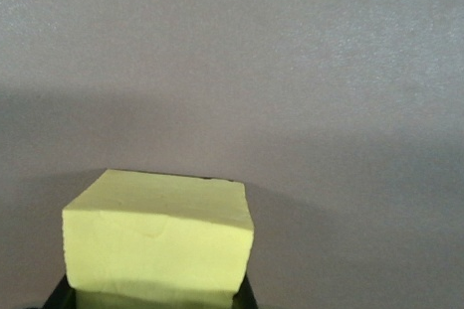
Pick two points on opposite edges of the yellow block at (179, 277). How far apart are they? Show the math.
Physical size ≈ 5.8 cm
Opposite edges: (68, 277), (242, 277)
Apparent size = 242 - 68 = 174 px
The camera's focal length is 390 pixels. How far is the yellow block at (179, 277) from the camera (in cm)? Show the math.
Depth = focal length · physical size / apparent size = 390 · 5.8 / 174 = 13.0 cm
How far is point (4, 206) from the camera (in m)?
0.193
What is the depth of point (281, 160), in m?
0.183
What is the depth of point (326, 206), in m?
0.186
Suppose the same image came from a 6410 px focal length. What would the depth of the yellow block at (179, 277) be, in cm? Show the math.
Depth = focal length · physical size / apparent size = 6410 · 5.8 / 174 = 213.7 cm
